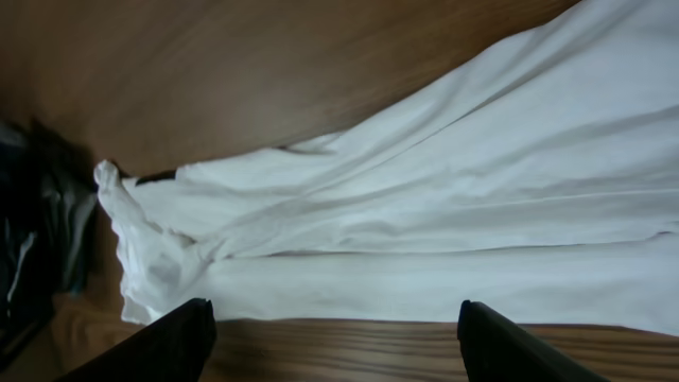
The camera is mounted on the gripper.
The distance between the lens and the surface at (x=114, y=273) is 58.1cm.
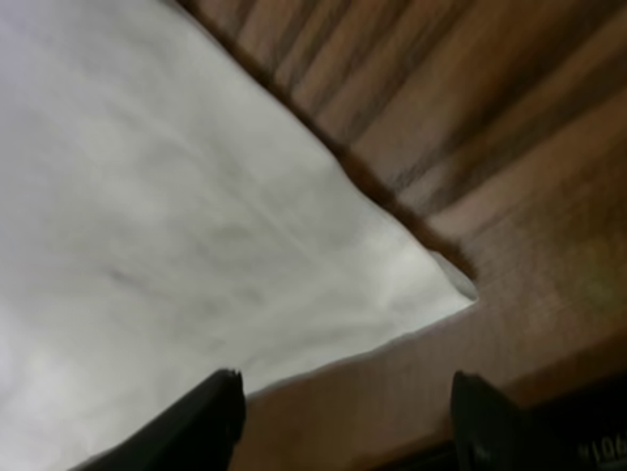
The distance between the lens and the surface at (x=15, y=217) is 13.6cm.
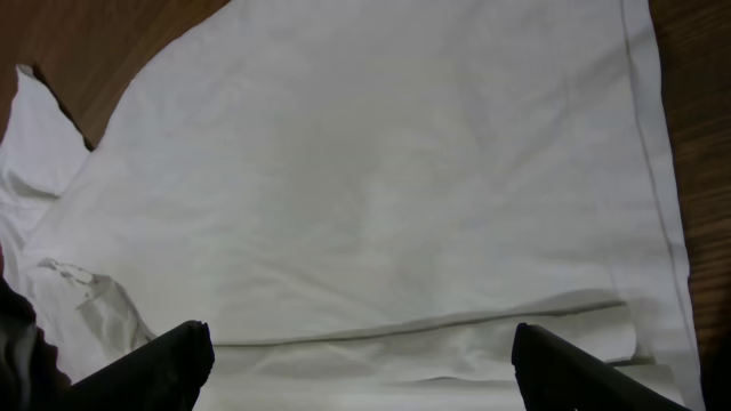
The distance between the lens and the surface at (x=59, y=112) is 35.4cm.
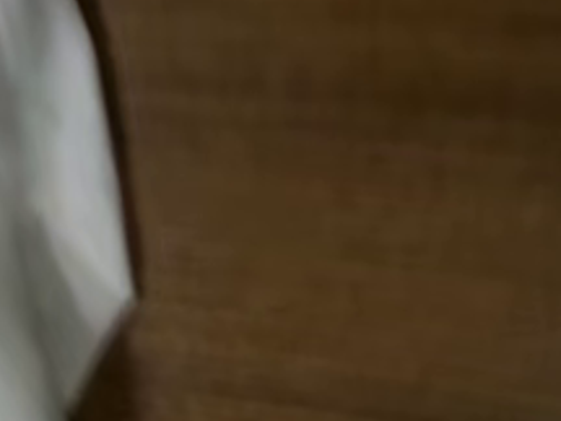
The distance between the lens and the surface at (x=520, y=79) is 16.8cm.
